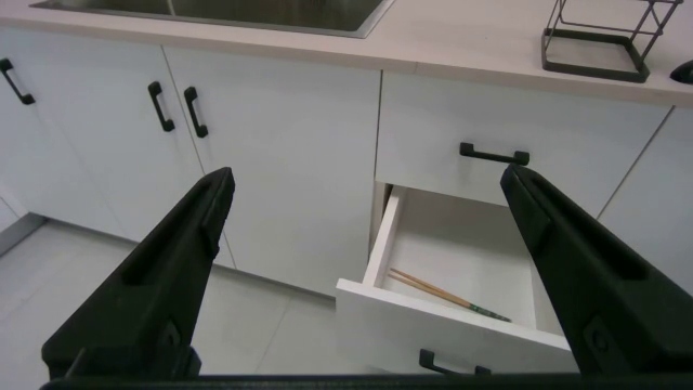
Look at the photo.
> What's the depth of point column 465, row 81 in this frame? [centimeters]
I'd say 49.4 cm.
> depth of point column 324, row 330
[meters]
0.987 m or so.
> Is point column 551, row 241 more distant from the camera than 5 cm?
Yes.
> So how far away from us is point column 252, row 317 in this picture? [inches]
Maybe 39.8 in.
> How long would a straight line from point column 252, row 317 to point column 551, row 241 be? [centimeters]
Around 101.6 cm.
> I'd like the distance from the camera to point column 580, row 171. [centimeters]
Its depth is about 53.2 cm.
